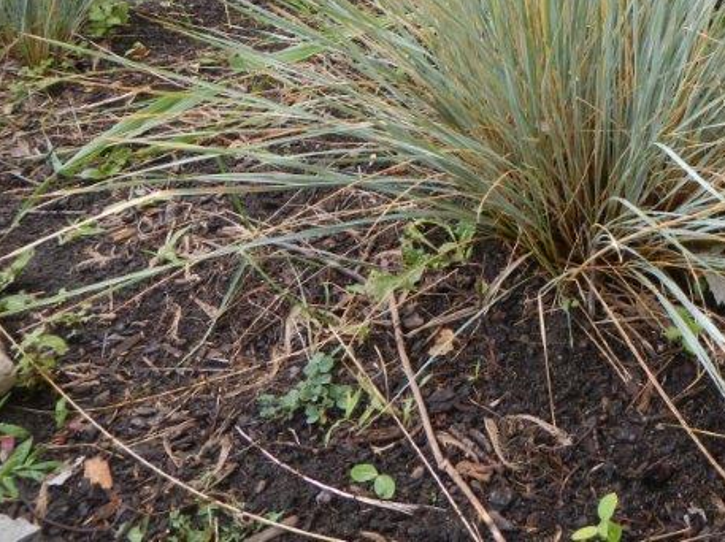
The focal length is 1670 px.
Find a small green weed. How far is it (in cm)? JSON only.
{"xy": [314, 395], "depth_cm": 120.1}
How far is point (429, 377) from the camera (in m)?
1.215
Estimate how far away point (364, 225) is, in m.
1.355
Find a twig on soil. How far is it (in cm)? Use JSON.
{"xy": [333, 488], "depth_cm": 114.7}
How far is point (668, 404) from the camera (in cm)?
116.8
